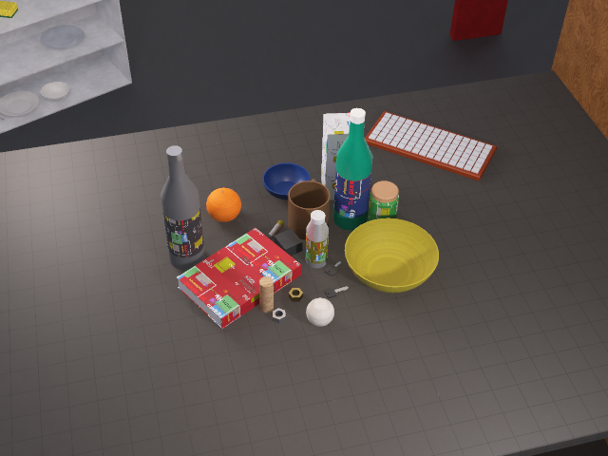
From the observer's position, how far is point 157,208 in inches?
77.63

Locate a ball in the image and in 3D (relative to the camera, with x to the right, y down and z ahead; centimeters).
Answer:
[320,312], at (3.3, 16.5, 170.1)

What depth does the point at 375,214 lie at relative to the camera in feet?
6.206

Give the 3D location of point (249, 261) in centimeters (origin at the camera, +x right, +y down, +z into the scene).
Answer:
(-11.5, 7.1, 181.6)

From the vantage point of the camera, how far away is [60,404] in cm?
160.5

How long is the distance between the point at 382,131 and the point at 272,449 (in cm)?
91.4

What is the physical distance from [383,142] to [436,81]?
160.5cm

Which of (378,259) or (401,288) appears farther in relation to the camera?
(378,259)

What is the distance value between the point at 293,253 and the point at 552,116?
2.711 ft

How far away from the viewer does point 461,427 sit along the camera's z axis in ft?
5.189

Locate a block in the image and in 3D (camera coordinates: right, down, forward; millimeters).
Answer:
(289, 241), at (-32, 30, 1865)

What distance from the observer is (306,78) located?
363.3 centimetres

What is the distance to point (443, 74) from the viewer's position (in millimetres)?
3664

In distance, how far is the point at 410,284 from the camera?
5.688ft

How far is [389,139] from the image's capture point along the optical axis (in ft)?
6.993

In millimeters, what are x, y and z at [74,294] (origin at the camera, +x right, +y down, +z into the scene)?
(-474, 139, 1790)

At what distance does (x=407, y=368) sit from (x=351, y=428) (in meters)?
0.175

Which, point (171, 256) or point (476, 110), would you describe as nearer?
point (171, 256)

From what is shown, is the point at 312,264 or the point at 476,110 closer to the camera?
the point at 312,264
